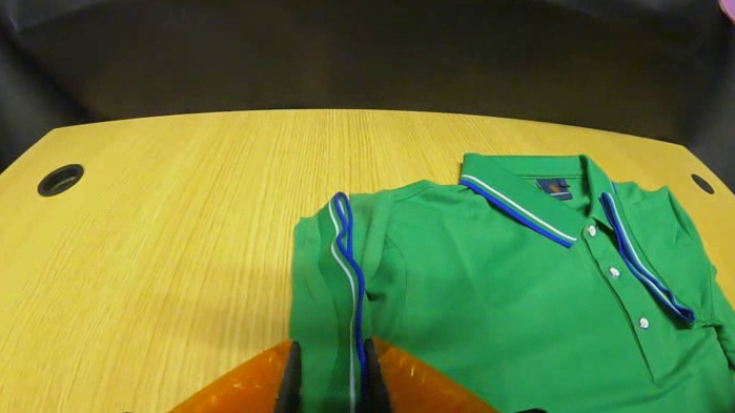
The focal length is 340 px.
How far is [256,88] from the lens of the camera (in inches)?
12.53

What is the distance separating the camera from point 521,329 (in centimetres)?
16.6

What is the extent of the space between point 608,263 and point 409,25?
0.289 metres

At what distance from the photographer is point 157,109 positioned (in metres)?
0.316

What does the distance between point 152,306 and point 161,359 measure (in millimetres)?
40

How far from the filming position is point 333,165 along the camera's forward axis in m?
0.274

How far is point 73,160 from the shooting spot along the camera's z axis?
0.254 meters

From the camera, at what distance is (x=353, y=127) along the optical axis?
0.323 meters

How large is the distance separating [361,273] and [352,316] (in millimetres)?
28

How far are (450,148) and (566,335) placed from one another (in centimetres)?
21.0

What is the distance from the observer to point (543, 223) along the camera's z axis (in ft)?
0.732

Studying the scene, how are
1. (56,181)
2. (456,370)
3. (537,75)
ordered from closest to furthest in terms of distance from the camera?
1. (456,370)
2. (56,181)
3. (537,75)

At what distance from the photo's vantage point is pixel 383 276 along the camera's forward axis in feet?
0.610

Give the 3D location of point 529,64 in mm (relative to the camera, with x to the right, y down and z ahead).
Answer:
(185, -177, 314)

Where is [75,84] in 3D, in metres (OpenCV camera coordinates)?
(-0.340, -0.166, 0.258)

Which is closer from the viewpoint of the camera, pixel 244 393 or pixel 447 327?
pixel 244 393

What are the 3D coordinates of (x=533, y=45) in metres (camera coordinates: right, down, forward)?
(0.185, -0.195, 0.294)

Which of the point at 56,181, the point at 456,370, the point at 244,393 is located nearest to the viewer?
the point at 244,393

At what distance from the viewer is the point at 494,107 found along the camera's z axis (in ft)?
1.190

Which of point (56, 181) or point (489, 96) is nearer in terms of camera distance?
point (56, 181)

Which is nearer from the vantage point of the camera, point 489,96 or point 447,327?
point 447,327

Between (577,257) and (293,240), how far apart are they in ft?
0.660

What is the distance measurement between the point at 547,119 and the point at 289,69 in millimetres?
321
